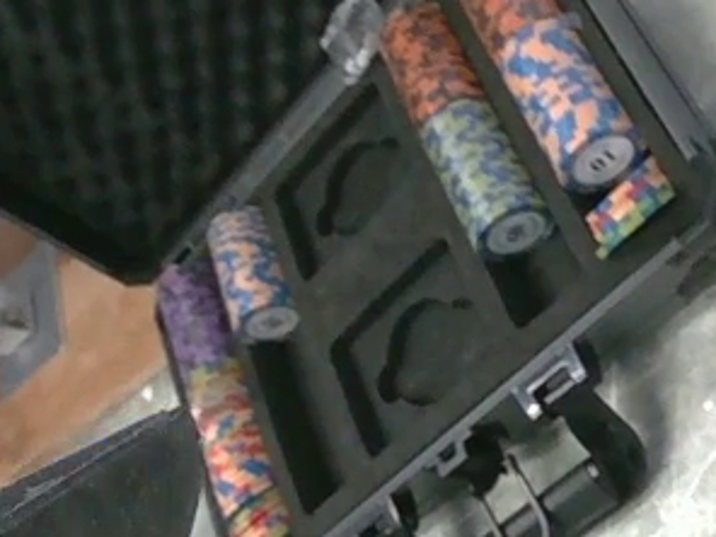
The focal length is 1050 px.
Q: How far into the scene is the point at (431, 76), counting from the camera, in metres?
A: Roughly 0.492 metres.
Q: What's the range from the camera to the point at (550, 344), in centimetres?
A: Roughly 42.8 centimetres.
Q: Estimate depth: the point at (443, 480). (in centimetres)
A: Roughly 49.7 centimetres.
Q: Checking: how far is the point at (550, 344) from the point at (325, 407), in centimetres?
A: Roughly 17.1 centimetres.
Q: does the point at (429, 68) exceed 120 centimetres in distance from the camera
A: No.
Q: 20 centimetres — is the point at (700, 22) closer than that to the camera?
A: No.
